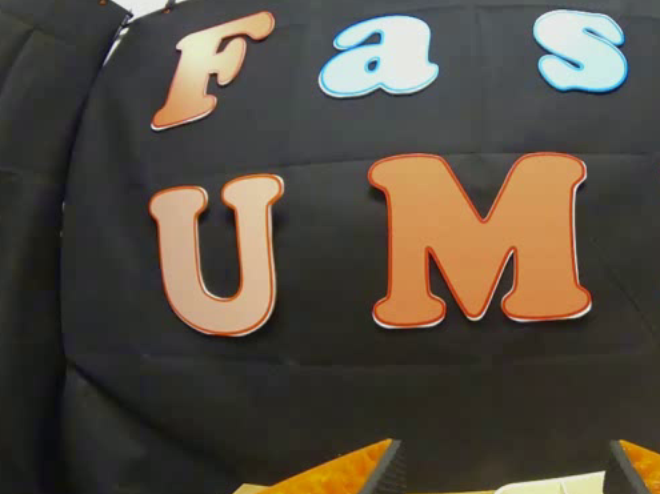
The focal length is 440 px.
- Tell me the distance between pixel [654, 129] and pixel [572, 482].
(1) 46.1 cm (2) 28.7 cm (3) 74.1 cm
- 3
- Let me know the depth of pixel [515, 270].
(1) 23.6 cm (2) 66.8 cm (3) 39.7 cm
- 2
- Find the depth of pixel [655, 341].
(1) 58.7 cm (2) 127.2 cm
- 1
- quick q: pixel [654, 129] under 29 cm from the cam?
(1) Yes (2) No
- 2
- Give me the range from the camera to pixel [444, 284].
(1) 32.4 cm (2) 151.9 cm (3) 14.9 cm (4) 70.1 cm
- 4
